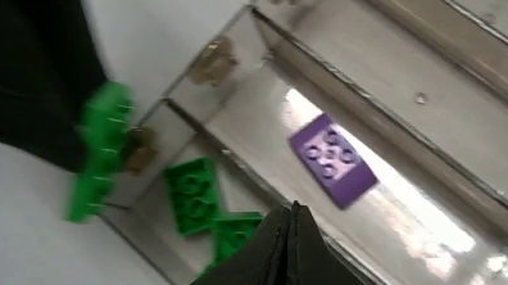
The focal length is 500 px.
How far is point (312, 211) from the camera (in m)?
0.347
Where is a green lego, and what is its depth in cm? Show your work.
Pixel: (190, 180)
Endpoints: (187, 162), (203, 230)
Apparent size = √((203 - 187)² + (230 - 162)²) = 70 px
True size ≈ 4.8 cm
Distance from the camera = focal length × true size / apparent size = 500 × 4.8 / 70 = 34.3 cm
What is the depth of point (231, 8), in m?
0.390
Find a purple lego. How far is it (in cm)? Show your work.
Pixel: (325, 150)
Endpoints: (305, 126), (360, 196)
Apparent size = √((360 - 305)² + (196 - 126)²) = 89 px
True size ≈ 6.0 cm
Distance from the camera = focal length × true size / apparent size = 500 × 6.0 / 89 = 33.7 cm
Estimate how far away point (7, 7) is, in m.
0.190
